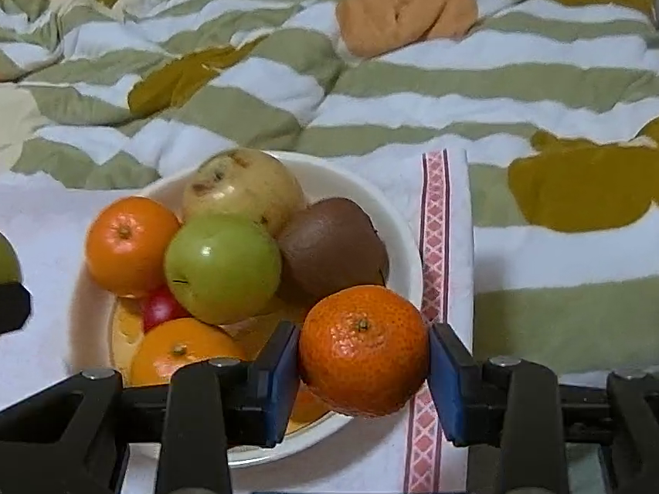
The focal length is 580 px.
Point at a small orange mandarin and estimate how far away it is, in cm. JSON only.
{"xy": [364, 351], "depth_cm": 12.7}
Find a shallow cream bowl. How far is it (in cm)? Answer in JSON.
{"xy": [414, 258], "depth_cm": 30.0}
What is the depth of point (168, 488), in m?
0.06
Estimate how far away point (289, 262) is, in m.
0.29
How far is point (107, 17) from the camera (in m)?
0.91
